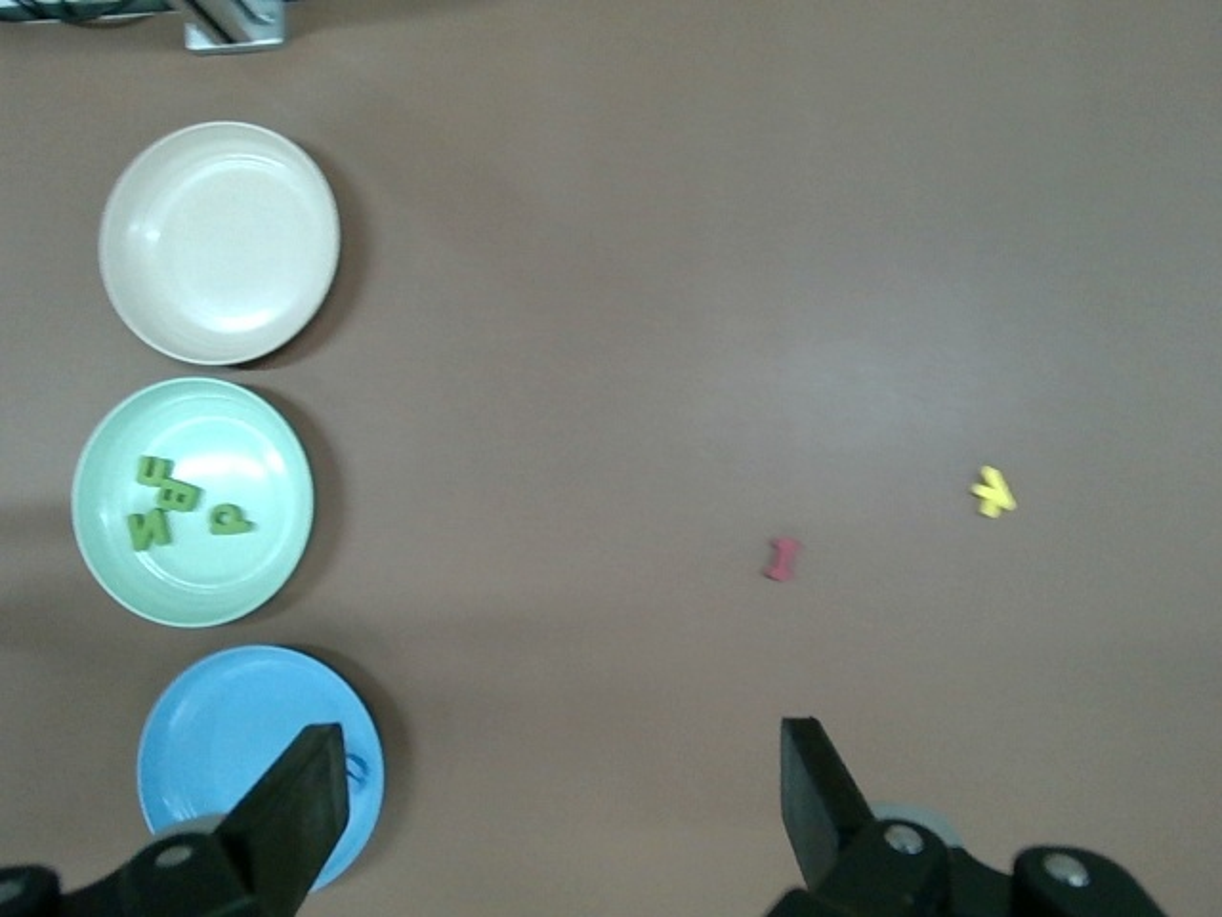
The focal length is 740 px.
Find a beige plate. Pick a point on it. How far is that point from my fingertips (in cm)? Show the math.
Where the fingertips would meet: pixel (566, 730), depth: about 16.4 cm
Beige plate: pixel (220, 243), depth: about 61.1 cm
Ahead = object depth - fingertip depth = 61.1 - 16.4 = 44.7 cm
Right of the fingertips: about -31.8 cm
Down from the fingertips: about -24.1 cm
Straight-line distance = sqrt(ahead^2 + right^2 + down^2) = sqrt(44.7^2 + (-31.8)^2 + (-24.1)^2) = 59.9 cm
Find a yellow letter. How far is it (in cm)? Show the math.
Pixel: (990, 493)
Edge pixels: (979, 470), (1001, 514)
Apparent span = sqrt((1001 - 979)^2 + (514 - 470)^2) = 49 px
Real span: about 3.8 cm
Depth = focal length * real span / apparent span = 740 * 3.8 / 49 = 57.4 cm
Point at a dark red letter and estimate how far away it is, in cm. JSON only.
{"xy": [781, 556], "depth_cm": 57.1}
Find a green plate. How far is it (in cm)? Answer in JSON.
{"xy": [115, 553], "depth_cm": 59.6}
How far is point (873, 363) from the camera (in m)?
0.58
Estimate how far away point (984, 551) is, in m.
0.57
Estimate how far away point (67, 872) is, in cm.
60.6
